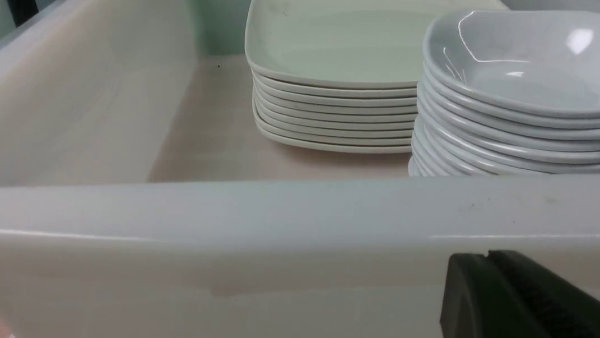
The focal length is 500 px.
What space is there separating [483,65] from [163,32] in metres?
0.294

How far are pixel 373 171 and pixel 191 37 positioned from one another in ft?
0.926

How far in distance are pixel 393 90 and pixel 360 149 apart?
55 millimetres

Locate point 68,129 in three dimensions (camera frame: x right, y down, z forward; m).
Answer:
(-0.132, -0.023, 0.288)

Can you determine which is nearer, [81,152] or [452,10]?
[81,152]

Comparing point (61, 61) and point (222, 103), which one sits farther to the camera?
point (222, 103)

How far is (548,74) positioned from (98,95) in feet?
0.917

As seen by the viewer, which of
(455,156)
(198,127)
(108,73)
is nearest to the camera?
(455,156)

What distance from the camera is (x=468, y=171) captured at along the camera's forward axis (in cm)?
26.0

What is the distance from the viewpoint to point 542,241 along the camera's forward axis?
11.7cm

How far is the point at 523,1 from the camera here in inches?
19.74

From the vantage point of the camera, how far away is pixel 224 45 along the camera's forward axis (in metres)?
0.609

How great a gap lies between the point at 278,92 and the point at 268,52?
8.5 cm

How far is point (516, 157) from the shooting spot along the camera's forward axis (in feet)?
0.804

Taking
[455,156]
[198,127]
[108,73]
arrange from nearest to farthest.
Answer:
[455,156]
[108,73]
[198,127]

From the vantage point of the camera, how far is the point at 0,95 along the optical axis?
22.9 centimetres

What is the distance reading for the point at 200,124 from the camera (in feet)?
1.578

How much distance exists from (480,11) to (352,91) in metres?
0.098

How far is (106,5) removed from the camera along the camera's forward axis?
13.57 inches

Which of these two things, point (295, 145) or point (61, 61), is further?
point (295, 145)

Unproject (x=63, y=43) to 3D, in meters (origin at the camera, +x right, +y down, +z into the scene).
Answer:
(-0.134, -0.071, 0.285)

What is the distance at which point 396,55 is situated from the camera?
1.529 feet

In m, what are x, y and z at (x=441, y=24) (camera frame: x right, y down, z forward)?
(0.089, -0.091, 0.319)
